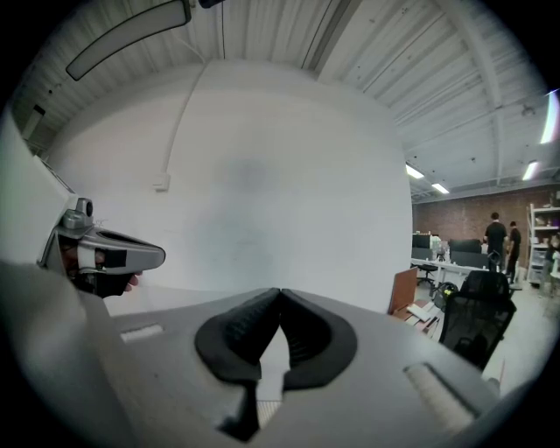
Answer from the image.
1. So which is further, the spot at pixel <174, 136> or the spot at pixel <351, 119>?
the spot at pixel <351, 119>
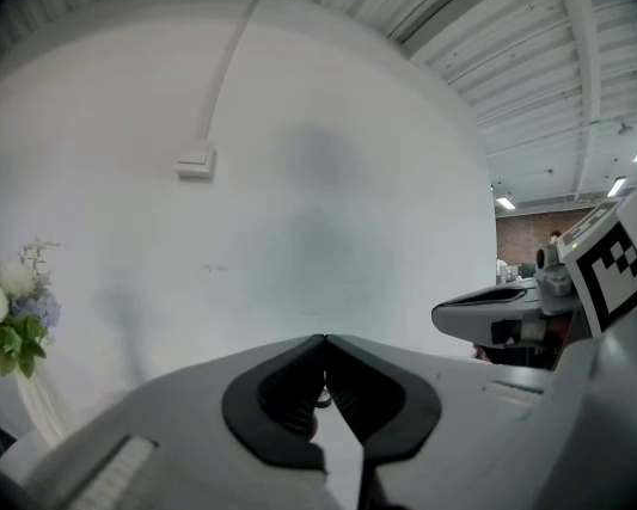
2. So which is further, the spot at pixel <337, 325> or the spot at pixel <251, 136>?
the spot at pixel <337, 325>
